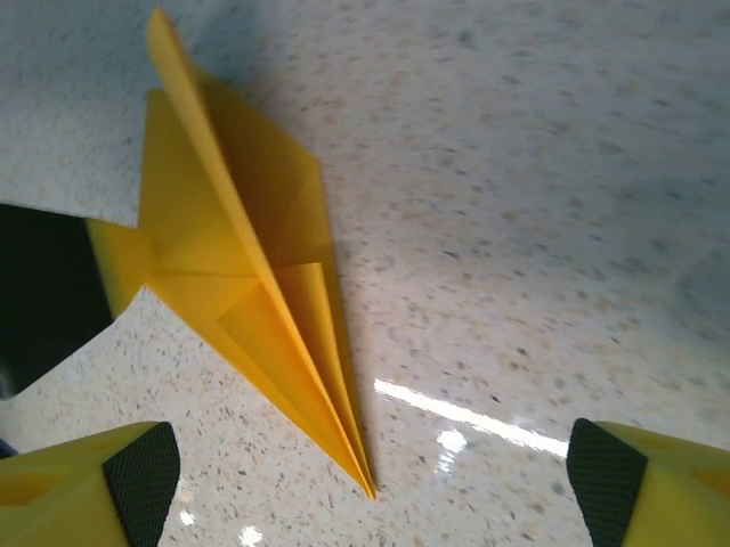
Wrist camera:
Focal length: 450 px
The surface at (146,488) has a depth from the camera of 8 centimetres.
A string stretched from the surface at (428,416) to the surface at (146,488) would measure 10 centimetres.
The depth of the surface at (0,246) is 12 centimetres.
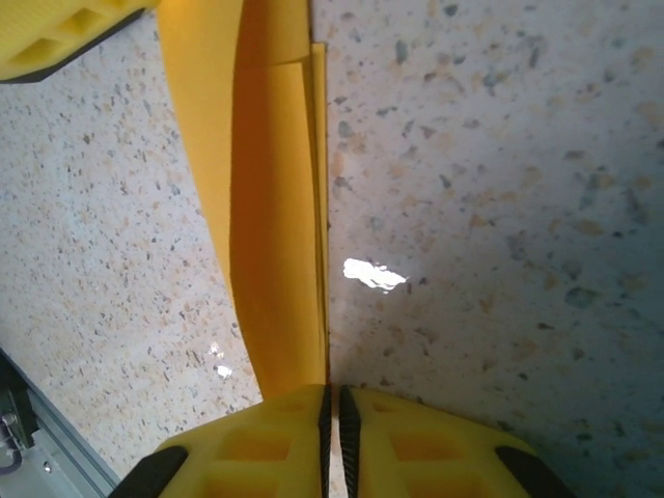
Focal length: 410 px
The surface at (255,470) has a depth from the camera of 6 centimetres.
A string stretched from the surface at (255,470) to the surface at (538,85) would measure 7 centimetres.
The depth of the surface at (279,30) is 7 centimetres.
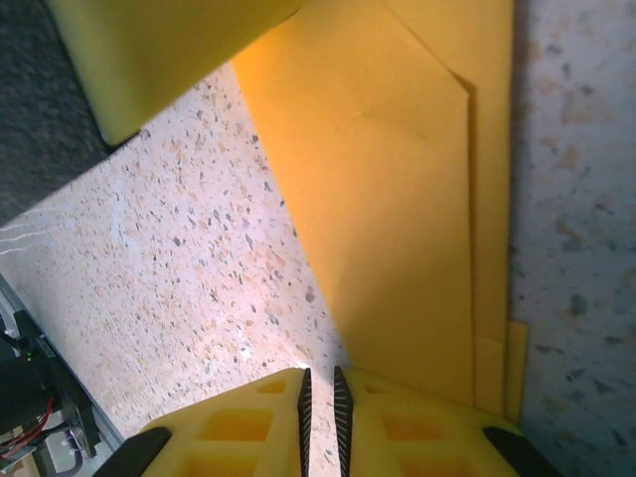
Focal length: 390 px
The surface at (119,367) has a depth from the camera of 23 centimetres.
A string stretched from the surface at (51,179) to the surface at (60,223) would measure 23 centimetres.
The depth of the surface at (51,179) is 4 centimetres.
